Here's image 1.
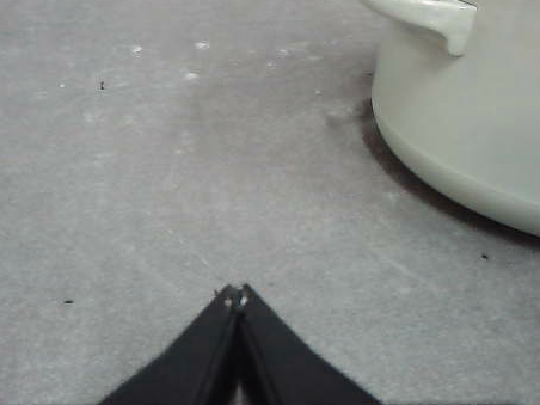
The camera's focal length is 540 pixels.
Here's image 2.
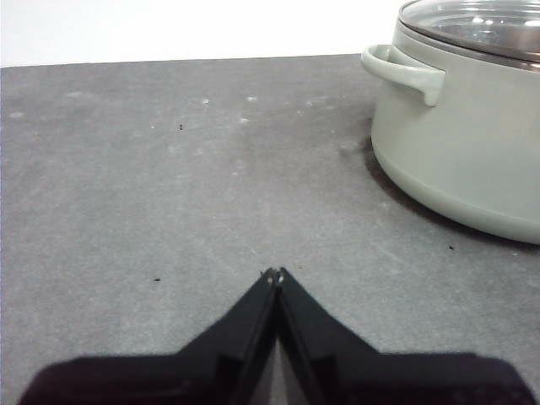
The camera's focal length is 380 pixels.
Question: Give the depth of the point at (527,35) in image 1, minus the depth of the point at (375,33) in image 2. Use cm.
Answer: -48.9 centimetres

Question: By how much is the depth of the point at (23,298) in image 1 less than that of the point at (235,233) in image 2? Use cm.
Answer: 4.4 centimetres

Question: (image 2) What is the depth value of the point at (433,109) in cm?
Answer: ~26.6 centimetres

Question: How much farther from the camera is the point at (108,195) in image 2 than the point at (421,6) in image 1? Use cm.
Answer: 8.5 centimetres

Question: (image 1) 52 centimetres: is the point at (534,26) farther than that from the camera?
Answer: No

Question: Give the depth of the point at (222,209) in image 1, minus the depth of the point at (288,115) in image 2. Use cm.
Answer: -16.7 centimetres

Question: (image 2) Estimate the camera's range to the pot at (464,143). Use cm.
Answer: ~25.9 centimetres

